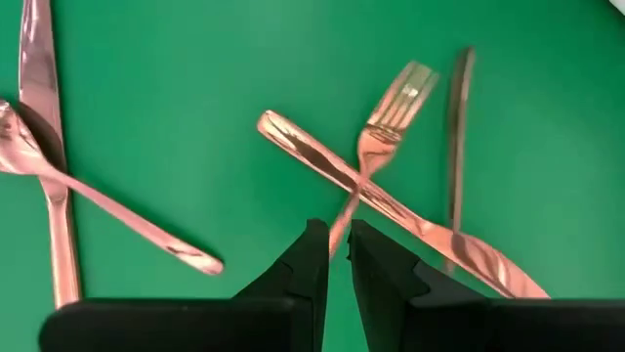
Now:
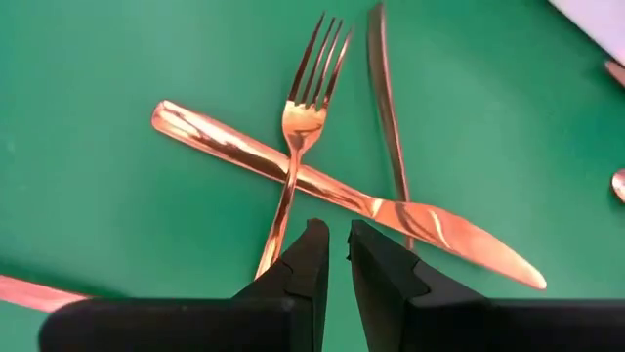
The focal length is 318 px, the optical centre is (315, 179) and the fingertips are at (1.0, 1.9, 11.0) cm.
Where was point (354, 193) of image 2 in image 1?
[408, 212]
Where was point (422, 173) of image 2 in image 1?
[477, 207]
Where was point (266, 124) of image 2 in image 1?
[345, 140]
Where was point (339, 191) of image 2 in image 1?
[395, 208]
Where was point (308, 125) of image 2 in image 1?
[381, 149]
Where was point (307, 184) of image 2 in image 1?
[369, 197]
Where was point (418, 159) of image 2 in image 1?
[476, 195]
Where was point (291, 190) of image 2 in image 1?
[355, 199]
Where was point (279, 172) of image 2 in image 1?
[349, 183]
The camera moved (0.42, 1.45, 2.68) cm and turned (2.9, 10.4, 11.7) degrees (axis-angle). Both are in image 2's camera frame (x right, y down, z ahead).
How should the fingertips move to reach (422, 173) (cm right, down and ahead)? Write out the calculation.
In image 1: (477, 207)
Lens distortion: small
Corrected for the turn = (477, 207) rotated by (-2.9, -10.4, -11.7) degrees = (414, 195)
Shift in y = 195 - 173 = 22 px
Pixels from centre = 195 - 179 = 16 px
Depth = (focal length × move down - pixels from centre × move ahead) / shift = (318 × 1.45 - 16 × 2.68) / 22 = (461.1 - 42.88) / 22 = 418.22 / 22 = 19.0 cm
Right of the camera = (x - centre x) × depth / focal length = (422 - 315) × 19.0 / 318 = 6.4 cm
Down from the camera = (y - centre y) × depth / focal length = (173 - 179) × 19.0 / 318 = -0.4 cm
From the fingertips = (right, down, depth) - fingertips = (6.4, -0.4, 19.0) - (1.0, 1.9, 11.0) = (5.4, -2.3, 8.0) cm
Is that point where the fingertips would close? no
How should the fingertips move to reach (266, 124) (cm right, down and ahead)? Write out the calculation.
In image 1: (345, 140)
Lens distortion: small
Corrected for the turn = (345, 140) rotated by (-2.9, -10.4, -11.7) degrees = (281, 157)
Shift in y = 157 - 124 = 33 px
Pixels from centre = 157 - 179 = -22 px
Depth = (focal length × move down - pixels from centre × move ahead) / shift = (318 × 1.45 - (-22) × 2.68) / 33 = (461.1 - (-58.96)) / 33 = 520.06 / 33 = 15.8 cm
Right of the camera = (x - centre x) × depth / focal length = (266 - 315) × 15.8 / 318 = -2.4 cm
Down from the camera = (y - centre y) × depth / focal length = (124 - 179) × 15.8 / 318 = -2.7 cm
From the fingertips = (right, down, depth) - fingertips = (-2.4, -2.7, 15.8) - (1.0, 1.9, 11.0) = (-3.4, -4.6, 4.8) cm
Is that point where the fingertips would close? no
